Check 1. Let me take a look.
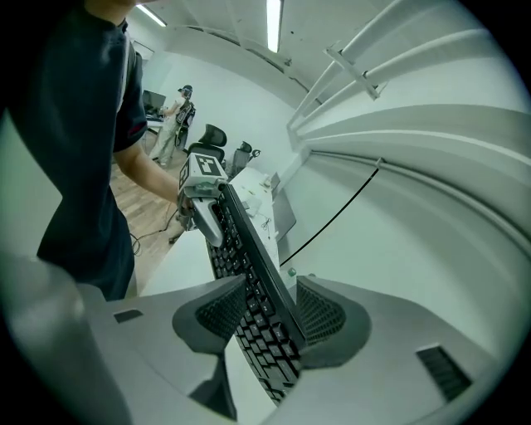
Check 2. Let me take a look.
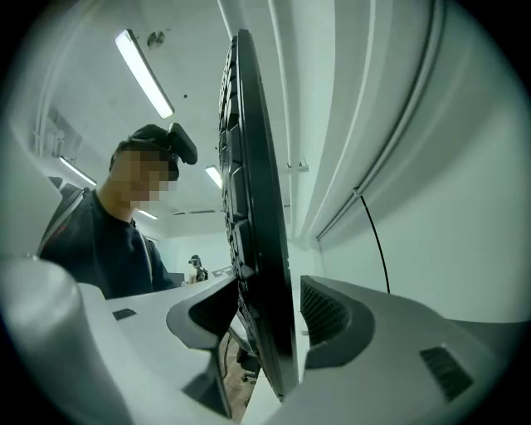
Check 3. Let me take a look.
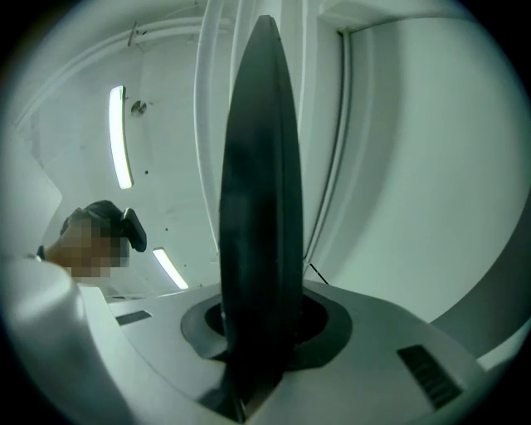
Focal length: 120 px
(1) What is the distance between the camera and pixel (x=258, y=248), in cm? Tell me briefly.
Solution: Pixel (x=258, y=248) has a depth from the camera of 5cm.
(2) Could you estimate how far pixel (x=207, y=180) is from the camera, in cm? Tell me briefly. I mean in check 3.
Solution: From where the picture was taken, pixel (x=207, y=180) is about 70cm away.
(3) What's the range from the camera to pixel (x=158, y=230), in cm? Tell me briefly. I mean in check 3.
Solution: Pixel (x=158, y=230) appears at a camera distance of 180cm.
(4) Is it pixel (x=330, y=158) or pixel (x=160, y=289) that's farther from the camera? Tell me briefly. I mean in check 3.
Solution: Comparing pixel (x=160, y=289) and pixel (x=330, y=158), the more distant object is pixel (x=160, y=289).
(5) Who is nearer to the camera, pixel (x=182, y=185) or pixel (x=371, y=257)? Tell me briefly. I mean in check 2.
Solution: Between pixel (x=182, y=185) and pixel (x=371, y=257), the one that comes first in depth is pixel (x=371, y=257).
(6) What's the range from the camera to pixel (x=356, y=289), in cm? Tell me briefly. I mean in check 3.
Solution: The estimated depth of pixel (x=356, y=289) from the camera is 64cm.
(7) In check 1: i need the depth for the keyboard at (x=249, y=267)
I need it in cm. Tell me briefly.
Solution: Along the camera's viewing axis, the keyboard at (x=249, y=267) is 14cm out.
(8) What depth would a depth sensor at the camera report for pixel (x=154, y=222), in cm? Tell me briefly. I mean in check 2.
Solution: The z-distance from the camera to pixel (x=154, y=222) is 441cm.
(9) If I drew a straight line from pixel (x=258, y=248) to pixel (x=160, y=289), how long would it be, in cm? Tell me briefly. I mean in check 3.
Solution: The actual distance between pixel (x=258, y=248) and pixel (x=160, y=289) is close to 411cm.
